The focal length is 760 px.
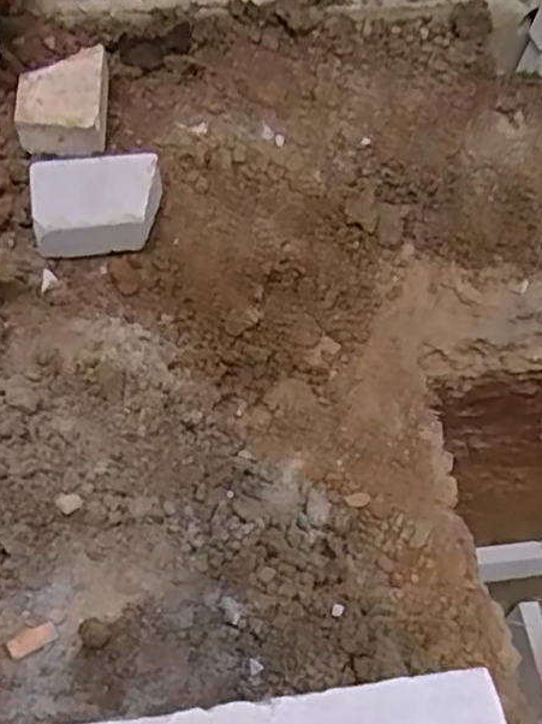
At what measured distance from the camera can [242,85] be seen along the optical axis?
1.873 metres

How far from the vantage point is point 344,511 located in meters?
1.476

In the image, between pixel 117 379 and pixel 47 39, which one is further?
pixel 47 39

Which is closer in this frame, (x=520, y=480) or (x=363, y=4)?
(x=363, y=4)

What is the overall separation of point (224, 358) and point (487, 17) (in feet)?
3.540

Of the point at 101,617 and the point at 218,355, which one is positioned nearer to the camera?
the point at 101,617

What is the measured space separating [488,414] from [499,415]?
3.1cm

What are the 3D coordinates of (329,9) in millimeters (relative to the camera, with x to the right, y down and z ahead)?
(138, -828, 1875)

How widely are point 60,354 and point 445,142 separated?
1.070 metres

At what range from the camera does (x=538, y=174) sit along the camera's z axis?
6.315ft

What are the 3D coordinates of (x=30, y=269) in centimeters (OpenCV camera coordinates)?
(-50.5, -19.0, 160.7)

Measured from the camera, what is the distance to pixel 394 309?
5.923 feet

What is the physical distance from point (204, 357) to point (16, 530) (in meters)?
0.574

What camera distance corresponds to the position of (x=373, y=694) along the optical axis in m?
0.470

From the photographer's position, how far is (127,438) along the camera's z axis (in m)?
1.370

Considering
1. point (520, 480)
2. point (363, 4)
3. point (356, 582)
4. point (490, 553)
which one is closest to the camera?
point (356, 582)

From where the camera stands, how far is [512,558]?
2.665 m

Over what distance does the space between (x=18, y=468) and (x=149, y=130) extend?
949 mm

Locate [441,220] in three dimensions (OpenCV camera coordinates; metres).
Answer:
(0.406, -0.332, 1.855)

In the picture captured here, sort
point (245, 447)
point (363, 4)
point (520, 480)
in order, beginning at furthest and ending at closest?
point (520, 480), point (363, 4), point (245, 447)

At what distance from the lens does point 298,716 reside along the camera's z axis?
460 millimetres

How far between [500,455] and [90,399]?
136.1cm

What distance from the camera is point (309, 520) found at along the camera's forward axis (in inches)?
56.38
